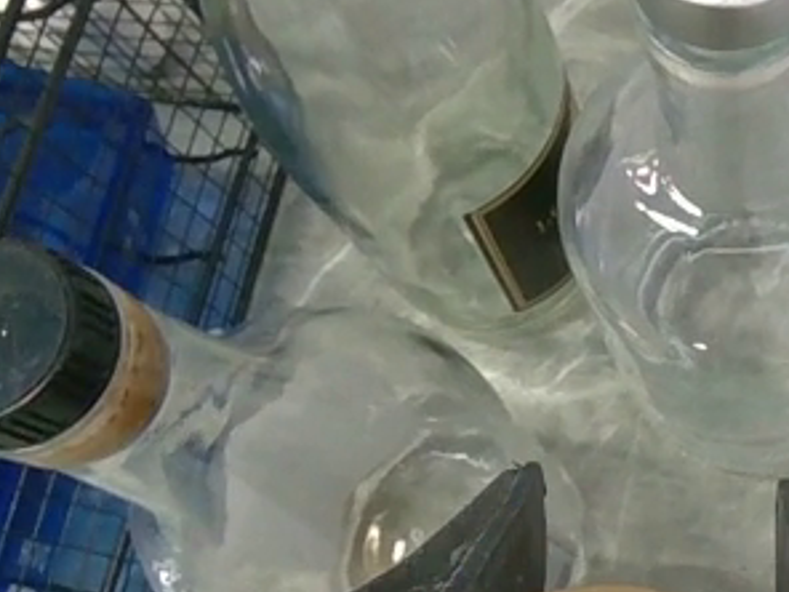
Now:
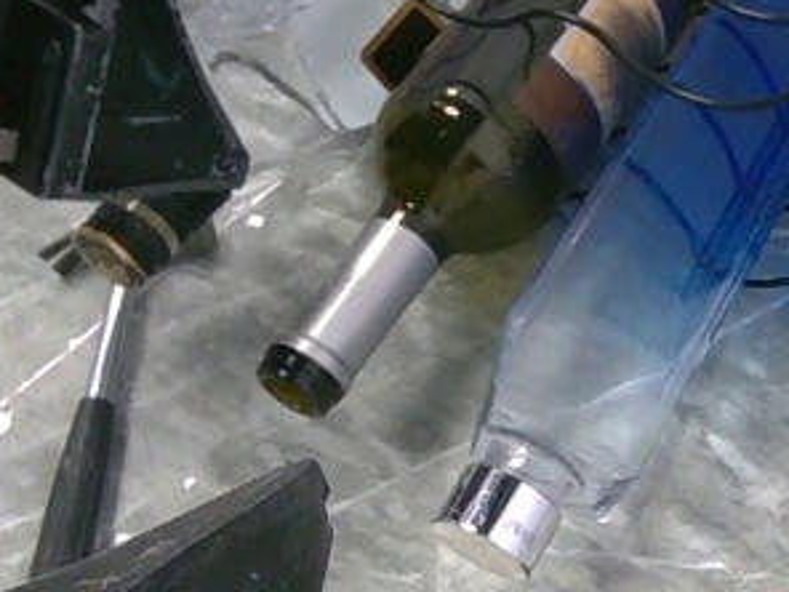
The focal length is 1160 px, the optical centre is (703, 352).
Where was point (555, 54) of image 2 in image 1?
out of view
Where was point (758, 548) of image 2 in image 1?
out of view
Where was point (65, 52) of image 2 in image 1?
out of view
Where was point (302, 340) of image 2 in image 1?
out of view
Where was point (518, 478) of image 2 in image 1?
out of view
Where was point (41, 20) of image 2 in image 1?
out of view
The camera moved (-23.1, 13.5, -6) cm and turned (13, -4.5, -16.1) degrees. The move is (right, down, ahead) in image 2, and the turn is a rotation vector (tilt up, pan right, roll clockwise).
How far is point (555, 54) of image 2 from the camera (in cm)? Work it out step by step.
Match in image 1: out of view, so can't triangulate
Depth ≈ 42.1 cm
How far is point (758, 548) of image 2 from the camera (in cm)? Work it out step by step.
Match in image 1: out of view, so can't triangulate
Depth ≈ 40.7 cm
